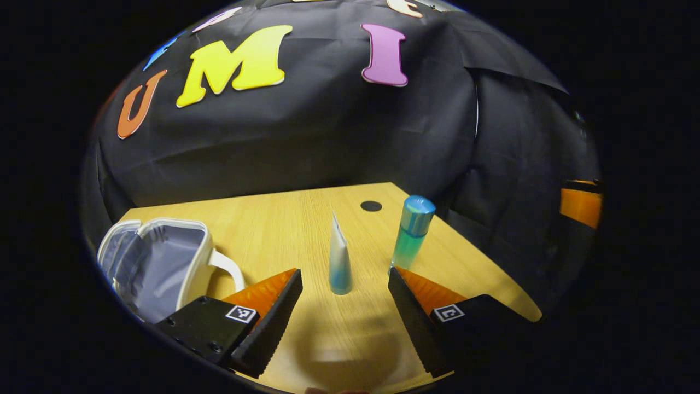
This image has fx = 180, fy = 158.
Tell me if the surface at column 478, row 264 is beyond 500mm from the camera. no
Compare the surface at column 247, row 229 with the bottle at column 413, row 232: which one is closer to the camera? bottle at column 413, row 232
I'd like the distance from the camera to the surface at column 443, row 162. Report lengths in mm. 590
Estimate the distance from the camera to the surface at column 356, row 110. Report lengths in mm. 442
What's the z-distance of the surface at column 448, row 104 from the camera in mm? 484
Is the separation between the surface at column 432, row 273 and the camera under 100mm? no
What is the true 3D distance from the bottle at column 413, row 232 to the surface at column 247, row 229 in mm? 328
